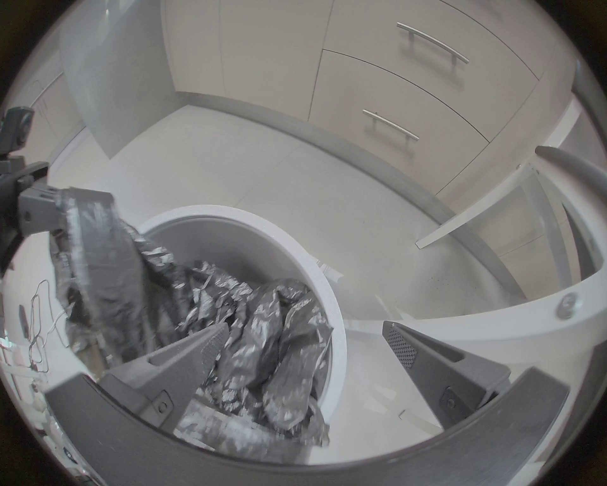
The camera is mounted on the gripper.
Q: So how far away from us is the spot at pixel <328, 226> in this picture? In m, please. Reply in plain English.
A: The distance between the lens and the spot at pixel <328, 226> is 0.436 m.
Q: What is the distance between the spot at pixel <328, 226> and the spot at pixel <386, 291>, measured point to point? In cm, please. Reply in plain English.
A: Between the spot at pixel <328, 226> and the spot at pixel <386, 291>, the distance is 23.2 cm.
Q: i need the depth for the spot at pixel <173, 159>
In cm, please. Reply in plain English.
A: The range from the camera to the spot at pixel <173, 159> is 45.4 cm.
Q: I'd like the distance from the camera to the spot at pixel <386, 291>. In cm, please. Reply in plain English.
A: The range from the camera to the spot at pixel <386, 291> is 38.9 cm.
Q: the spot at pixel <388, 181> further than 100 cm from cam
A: No
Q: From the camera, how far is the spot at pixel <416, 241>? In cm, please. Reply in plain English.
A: The estimated depth of the spot at pixel <416, 241> from the camera is 46.6 cm.
